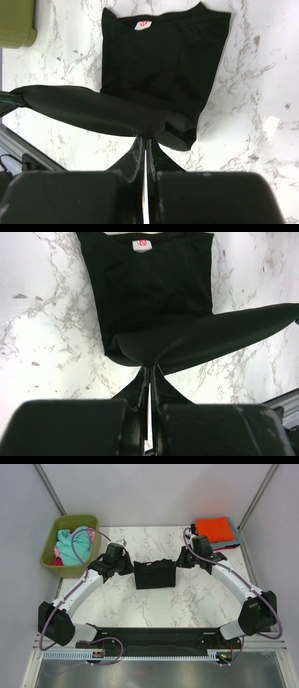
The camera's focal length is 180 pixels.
Question: What's the camera's distance to the flat shirt seen at <154, 292> (cm)? Leave out the unit.
Answer: 30.4

Question: What's the camera's distance to the surface at <88, 274> (cm)? Leave out the unit.
Answer: 25.9

Question: What's the camera's distance to the surface at <290, 319> (cm)? Leave out the unit.
Answer: 20.2

Question: What's the camera's distance to the surface at <93, 362> (cm)? Leave out the unit.
Answer: 29.0

Question: What's the camera's distance to the surface at <93, 351> (cm)? Leave out the unit.
Answer: 28.7

Question: What's the camera's distance to the surface at <245, 260> (cm)? Leave out the unit.
Answer: 38.9

